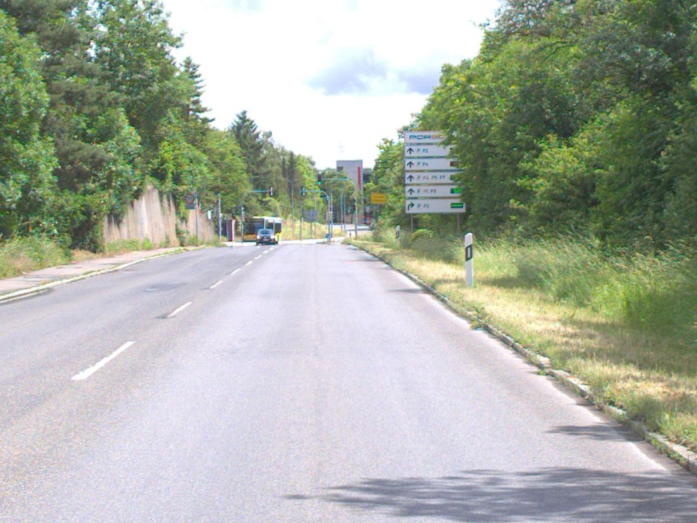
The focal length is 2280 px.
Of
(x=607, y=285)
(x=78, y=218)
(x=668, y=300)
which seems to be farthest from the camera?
(x=78, y=218)

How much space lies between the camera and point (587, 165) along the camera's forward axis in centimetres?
5810

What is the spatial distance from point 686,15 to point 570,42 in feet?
66.9

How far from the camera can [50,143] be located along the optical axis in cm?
6470

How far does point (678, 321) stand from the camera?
87.4 feet

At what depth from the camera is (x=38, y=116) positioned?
6404 cm

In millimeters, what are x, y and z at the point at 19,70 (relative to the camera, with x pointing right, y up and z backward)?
(-9143, 5273, -63212)

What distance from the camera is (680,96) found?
148ft

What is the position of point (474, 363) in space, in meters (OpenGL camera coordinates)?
(1.28, -1.03, -23.19)

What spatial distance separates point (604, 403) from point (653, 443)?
114 inches

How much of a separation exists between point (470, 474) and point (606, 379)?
20.9 ft

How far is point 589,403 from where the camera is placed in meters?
18.3

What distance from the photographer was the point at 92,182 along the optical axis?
79772mm

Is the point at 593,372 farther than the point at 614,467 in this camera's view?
Yes

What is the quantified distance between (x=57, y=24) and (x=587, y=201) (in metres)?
25.2

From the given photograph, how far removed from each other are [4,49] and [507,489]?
53.6 metres

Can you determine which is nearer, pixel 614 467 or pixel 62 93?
pixel 614 467

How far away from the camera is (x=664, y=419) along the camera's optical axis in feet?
51.7

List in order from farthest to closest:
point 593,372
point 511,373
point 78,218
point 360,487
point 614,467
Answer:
point 78,218 > point 511,373 > point 593,372 > point 614,467 > point 360,487

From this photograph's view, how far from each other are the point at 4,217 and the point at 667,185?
27.7m

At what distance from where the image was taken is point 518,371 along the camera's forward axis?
2195 cm

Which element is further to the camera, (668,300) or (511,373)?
(668,300)

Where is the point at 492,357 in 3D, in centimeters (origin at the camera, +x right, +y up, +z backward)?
(153, -101, -2419)
